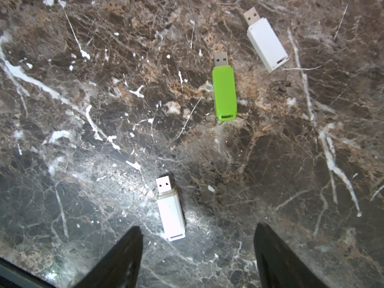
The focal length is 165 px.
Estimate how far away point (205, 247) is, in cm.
15.3
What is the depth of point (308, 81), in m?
0.151
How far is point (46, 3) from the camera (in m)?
0.150
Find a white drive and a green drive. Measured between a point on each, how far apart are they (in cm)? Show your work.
White drive: pixel (265, 40), depth ≈ 14.3 cm
Green drive: pixel (223, 92), depth ≈ 14.3 cm
Gap across the image ≈ 5.6 cm
Depth gap = 14.3 − 14.3 = 0.0 cm
Distance = √(gap across the image² + depth gap²) = √(5.6² + 0.0²) = 5.6 cm
